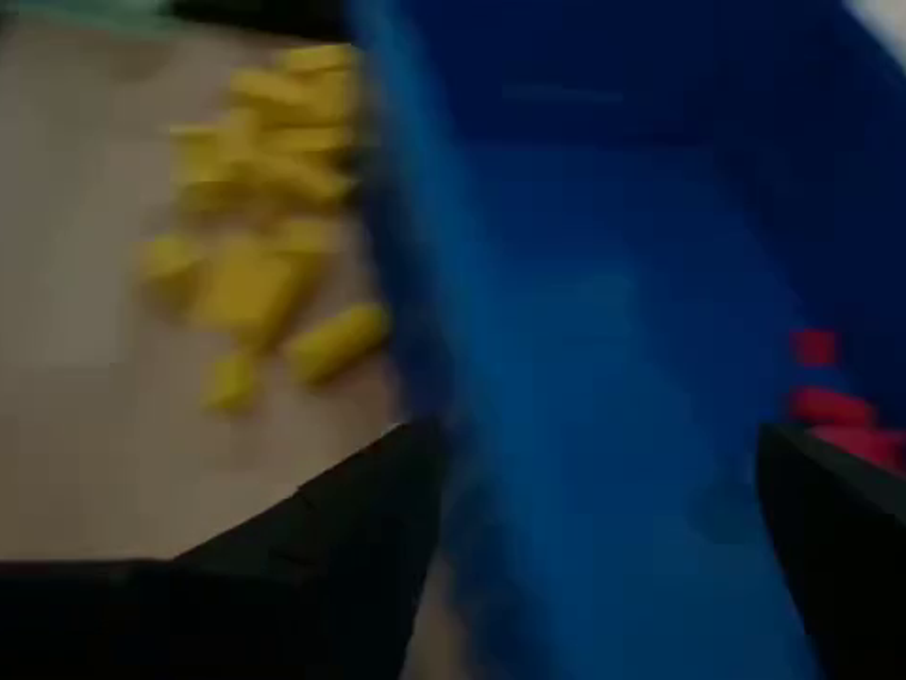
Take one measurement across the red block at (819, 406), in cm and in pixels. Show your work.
Physical size ≈ 7.5 cm
Endpoints: (789, 405), (874, 408)
Size in the image = √((874 − 789)² + (408 − 405)²) = 85 px
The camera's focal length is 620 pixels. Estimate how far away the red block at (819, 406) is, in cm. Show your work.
Distance = focal length × physical size / size in the image = 620 × 7.5 / 85 = 54.7 cm
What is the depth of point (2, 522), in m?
0.311
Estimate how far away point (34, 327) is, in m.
0.369
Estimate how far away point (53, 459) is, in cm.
33.4
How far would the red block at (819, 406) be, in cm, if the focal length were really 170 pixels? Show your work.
Distance = focal length × physical size / size in the image = 170 × 7.5 / 85 = 15.0 cm
